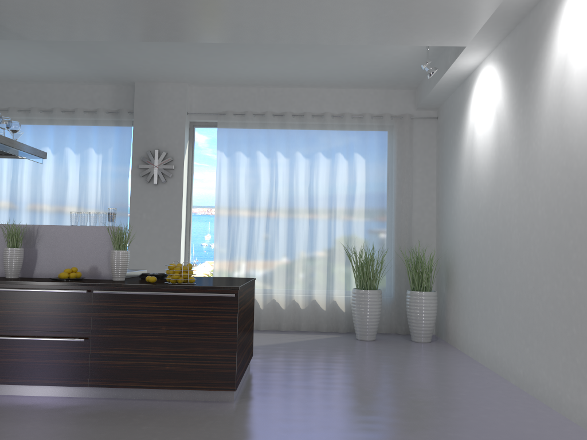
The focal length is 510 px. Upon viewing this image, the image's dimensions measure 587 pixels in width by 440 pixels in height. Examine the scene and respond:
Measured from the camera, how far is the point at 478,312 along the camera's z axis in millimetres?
5400

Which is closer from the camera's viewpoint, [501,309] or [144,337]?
[144,337]

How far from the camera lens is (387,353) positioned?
18.9ft

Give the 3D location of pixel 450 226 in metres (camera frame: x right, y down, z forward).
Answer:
(2.01, 0.08, 6.50)

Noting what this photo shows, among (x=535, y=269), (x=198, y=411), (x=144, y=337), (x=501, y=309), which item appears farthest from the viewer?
(x=501, y=309)

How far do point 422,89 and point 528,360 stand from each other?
4.05 m

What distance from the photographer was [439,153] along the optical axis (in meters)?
7.13

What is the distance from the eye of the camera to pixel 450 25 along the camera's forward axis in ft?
15.1

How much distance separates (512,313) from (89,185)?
19.0 feet

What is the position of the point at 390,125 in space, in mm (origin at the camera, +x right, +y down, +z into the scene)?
(1378, -1353, 7251)

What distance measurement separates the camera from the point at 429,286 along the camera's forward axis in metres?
6.51

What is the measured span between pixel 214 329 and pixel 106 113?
4880 millimetres

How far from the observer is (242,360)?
408cm

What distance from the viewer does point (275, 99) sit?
24.3ft

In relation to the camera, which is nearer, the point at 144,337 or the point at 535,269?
the point at 144,337

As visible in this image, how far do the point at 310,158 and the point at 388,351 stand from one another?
289 cm

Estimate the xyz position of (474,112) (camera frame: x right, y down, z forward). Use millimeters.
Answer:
(2024, -1205, 5671)

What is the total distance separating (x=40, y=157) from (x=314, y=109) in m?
3.75

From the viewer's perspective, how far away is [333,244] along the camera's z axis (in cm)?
721

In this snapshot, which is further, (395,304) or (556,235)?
(395,304)

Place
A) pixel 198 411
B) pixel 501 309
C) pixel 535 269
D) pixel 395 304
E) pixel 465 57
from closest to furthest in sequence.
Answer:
pixel 198 411 → pixel 535 269 → pixel 501 309 → pixel 465 57 → pixel 395 304

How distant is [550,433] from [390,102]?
16.9 ft

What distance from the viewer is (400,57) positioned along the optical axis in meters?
6.14
